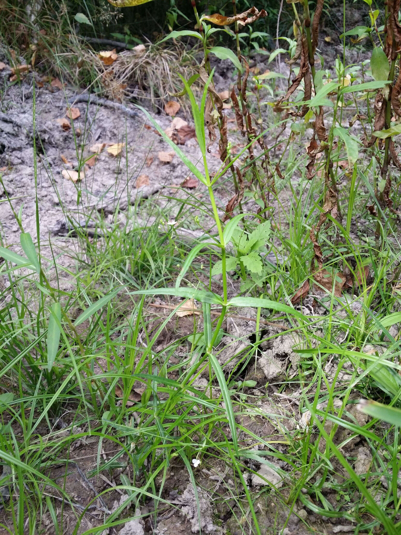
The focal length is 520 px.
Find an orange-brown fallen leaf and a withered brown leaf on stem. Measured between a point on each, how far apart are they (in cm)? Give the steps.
Orange-brown fallen leaf: pixel (329, 281), depth ≈ 77.6 cm
Withered brown leaf on stem: pixel (237, 17), depth ≈ 71.1 cm
Offset in the image plane ≈ 39.1 cm
Depth offset = 77.6 - 71.1 = 6.5 cm
Total distance = √(offset in the image plane² + depth offset²) = √(39.1² + 6.5²) = 39.6 cm
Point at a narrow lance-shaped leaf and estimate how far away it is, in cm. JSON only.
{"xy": [53, 333], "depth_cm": 55.5}
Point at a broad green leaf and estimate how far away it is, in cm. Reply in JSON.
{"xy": [183, 294], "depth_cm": 51.5}
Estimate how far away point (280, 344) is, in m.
0.726
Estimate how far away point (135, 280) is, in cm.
87.2
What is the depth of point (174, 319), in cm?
81.9
